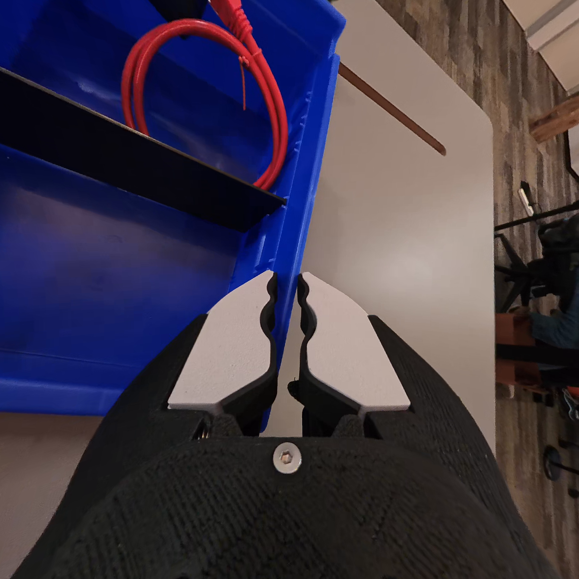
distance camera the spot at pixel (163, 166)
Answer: Approx. 0.151 m
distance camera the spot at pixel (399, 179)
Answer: Approx. 0.348 m
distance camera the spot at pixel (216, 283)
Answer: Approx. 0.208 m
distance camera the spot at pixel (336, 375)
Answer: Approx. 0.072 m
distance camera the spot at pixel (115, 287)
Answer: Approx. 0.177 m
